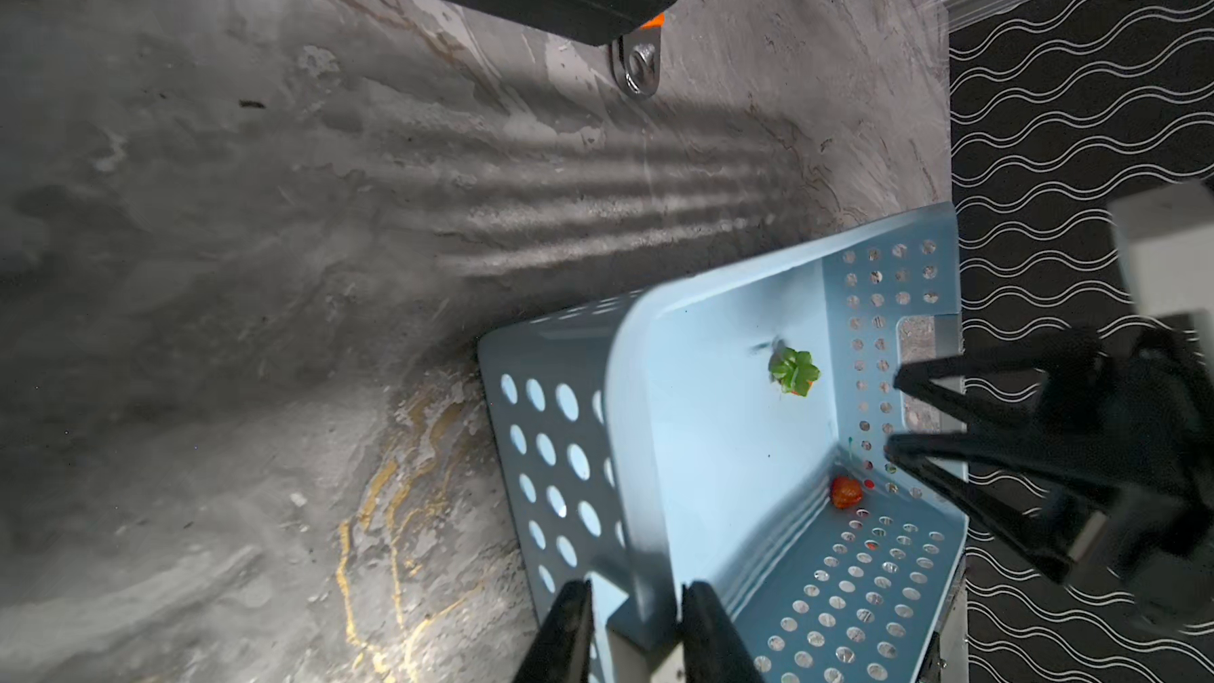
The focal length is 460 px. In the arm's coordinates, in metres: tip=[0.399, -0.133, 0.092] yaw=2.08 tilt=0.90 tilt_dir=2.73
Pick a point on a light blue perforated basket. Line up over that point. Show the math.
Light blue perforated basket: pixel (707, 469)
Going straight down, the gripper lands at: (636, 612)
Offset right in the image: about 0.124 m
Offset up in the image: about 0.001 m
Image right, in the arm's axes = (cos(yaw), sin(yaw)) = (cos(2.08), sin(2.08)) = (-0.487, 0.873)
Image up, in the arm's axes = (-sin(yaw), cos(yaw)) = (-0.873, -0.487)
Move = offset right * image right + offset up * image up = 0.124 * (-0.487, 0.873) + 0.001 * (-0.873, -0.487) = (-0.061, 0.108) m
Goal = tip + move = (0.399, -0.133) + (-0.061, 0.108) = (0.338, -0.025) m
Distance to move = sqrt((-0.061)^2 + 0.108^2) = 0.124 m
Lined up before the move (within 0.02 m)? 0.124 >= 0.02, so no
